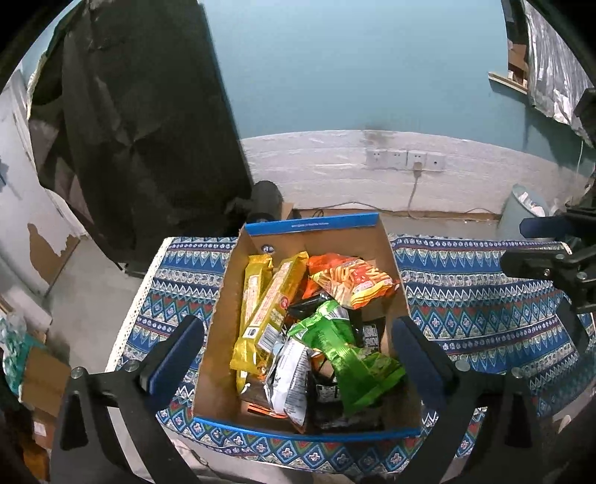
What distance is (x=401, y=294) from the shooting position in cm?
24.6

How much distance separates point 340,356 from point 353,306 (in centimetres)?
5.2

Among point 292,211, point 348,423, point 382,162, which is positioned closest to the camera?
point 348,423

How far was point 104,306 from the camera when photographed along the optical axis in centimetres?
92.5

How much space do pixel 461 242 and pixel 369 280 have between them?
1.009ft

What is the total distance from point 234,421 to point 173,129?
0.655m

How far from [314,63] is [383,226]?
0.657 metres

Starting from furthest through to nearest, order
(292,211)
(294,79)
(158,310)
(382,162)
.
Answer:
(292,211) → (382,162) → (294,79) → (158,310)

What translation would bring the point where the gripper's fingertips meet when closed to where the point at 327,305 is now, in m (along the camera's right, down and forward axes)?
(0.036, 0.029, 0.129)

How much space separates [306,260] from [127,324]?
0.410 metres

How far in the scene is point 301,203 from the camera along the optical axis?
3.470 feet

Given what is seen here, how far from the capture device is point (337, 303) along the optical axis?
261mm

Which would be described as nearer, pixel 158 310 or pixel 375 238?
pixel 375 238

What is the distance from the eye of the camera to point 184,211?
597 millimetres

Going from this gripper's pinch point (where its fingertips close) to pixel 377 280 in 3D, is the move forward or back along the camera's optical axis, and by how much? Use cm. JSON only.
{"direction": "forward", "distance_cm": 10.5}

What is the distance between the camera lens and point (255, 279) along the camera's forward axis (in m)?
0.342

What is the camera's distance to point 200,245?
1.622 ft

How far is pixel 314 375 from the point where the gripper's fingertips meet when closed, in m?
0.157

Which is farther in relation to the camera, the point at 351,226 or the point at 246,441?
the point at 351,226

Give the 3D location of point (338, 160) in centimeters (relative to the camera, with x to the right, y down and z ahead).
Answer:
(17.0, -36.5, 86.5)

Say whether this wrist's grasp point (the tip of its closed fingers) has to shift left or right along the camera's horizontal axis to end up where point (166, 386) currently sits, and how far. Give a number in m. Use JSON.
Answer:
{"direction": "left", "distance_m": 0.049}

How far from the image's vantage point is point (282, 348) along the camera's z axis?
0.861 feet

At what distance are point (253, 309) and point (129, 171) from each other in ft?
1.468

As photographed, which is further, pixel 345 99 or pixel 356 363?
pixel 345 99

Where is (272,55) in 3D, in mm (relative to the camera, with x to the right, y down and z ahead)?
(-81, -672, 569)

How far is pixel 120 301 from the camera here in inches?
36.77

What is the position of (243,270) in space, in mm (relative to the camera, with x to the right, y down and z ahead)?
(-84, 31, 360)
